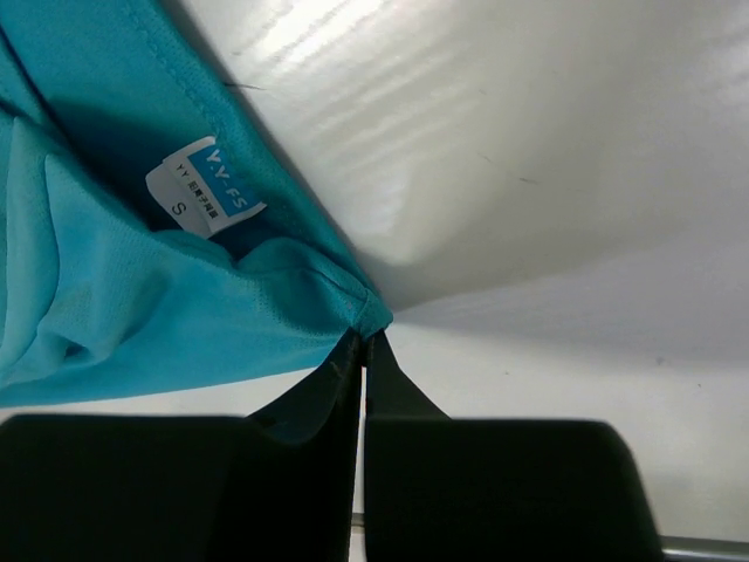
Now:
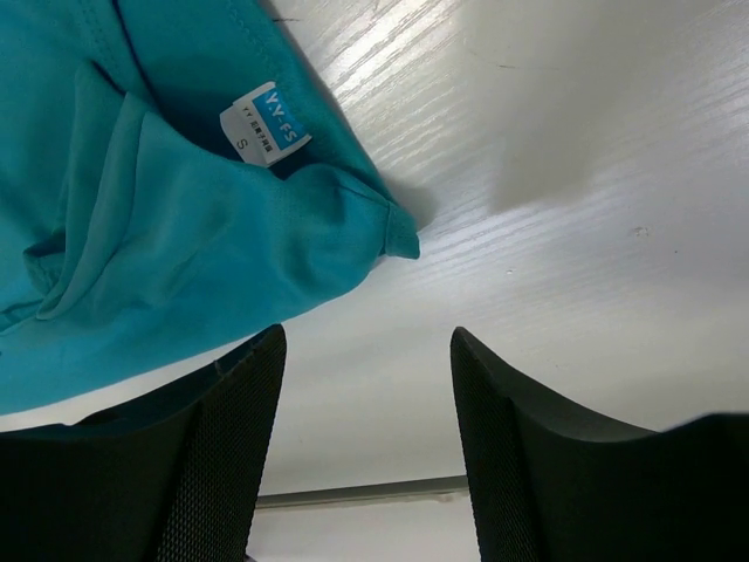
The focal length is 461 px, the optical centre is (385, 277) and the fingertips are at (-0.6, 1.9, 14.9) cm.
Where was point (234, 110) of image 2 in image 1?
[165, 169]
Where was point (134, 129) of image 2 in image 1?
[36, 176]
